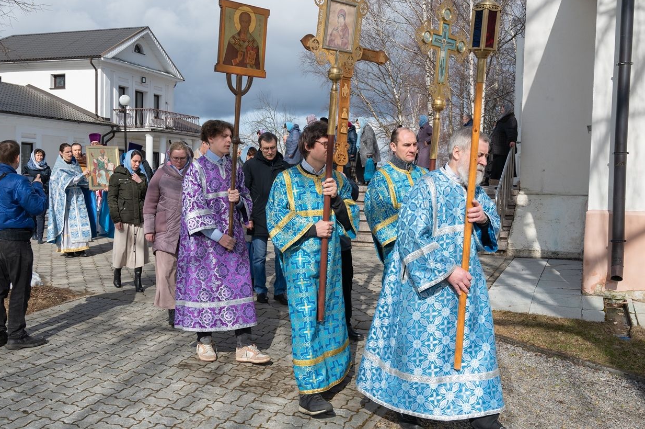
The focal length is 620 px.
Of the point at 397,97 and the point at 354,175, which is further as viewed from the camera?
the point at 397,97

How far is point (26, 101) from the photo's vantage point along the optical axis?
2944 cm

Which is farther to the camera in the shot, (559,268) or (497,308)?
(559,268)

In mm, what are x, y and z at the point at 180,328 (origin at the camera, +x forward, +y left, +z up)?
(5090, 1178, -944)

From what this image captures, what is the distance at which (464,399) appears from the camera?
3513 millimetres

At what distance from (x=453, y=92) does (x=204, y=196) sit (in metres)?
23.2

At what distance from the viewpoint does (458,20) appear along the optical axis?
2641 centimetres

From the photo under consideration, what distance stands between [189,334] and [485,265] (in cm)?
562

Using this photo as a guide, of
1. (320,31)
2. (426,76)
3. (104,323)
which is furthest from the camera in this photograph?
(426,76)

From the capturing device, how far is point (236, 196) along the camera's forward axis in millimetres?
4990

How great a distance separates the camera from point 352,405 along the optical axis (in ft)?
13.9

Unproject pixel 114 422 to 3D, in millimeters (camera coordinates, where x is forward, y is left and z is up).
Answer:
(3850, 1310, -1307)

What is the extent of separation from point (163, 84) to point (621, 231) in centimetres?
3587

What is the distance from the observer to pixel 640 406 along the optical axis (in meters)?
4.33

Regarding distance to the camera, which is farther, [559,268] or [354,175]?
[354,175]

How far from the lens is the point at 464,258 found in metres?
3.53

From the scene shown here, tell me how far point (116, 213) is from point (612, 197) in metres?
6.22

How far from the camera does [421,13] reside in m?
25.2

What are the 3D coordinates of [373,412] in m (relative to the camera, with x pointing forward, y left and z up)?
(4.12, -0.34, -1.32)

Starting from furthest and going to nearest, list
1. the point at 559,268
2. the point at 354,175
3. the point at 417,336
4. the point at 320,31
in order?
the point at 354,175 > the point at 559,268 > the point at 320,31 > the point at 417,336

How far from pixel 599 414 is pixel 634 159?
4139 mm

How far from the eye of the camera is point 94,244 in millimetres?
12961

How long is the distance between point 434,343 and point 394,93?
2395cm
